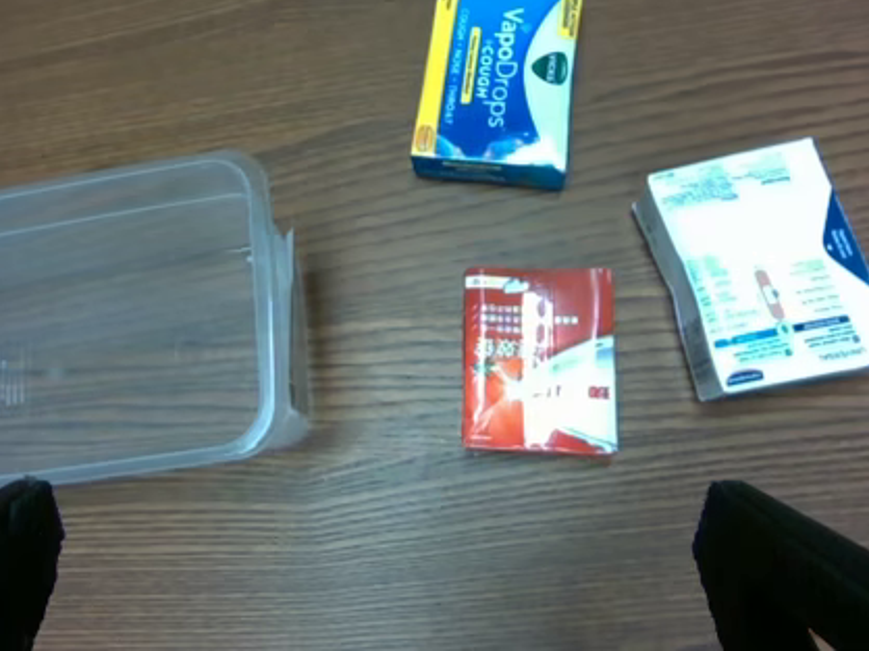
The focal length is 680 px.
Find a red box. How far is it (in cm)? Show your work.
Location: (543, 360)
Opposite edges: (540, 269), (540, 452)
Size in the image = 452 − 269 = 183 px
Physical size ≈ 8.6 cm
Depth = focal length × physical size / size in the image = 680 × 8.6 / 183 = 32.0 cm
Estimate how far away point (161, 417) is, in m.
0.37
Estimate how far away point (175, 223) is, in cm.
35.1
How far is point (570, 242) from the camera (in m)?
0.36
